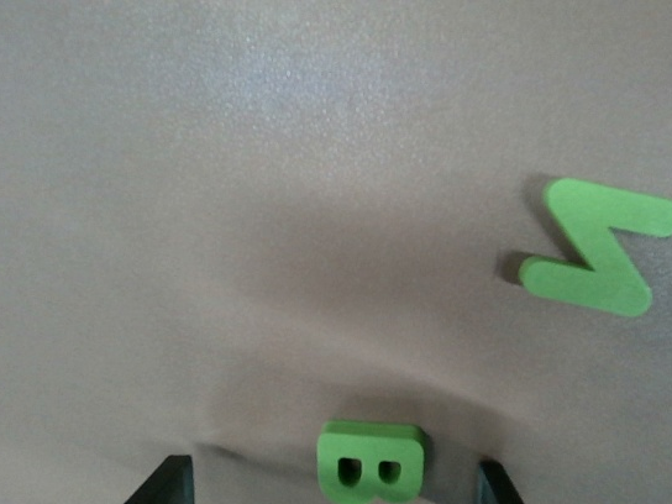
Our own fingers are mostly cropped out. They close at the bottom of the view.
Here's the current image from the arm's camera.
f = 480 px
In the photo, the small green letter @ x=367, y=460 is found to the right of the gripper.
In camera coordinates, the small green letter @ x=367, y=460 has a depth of 5 in.
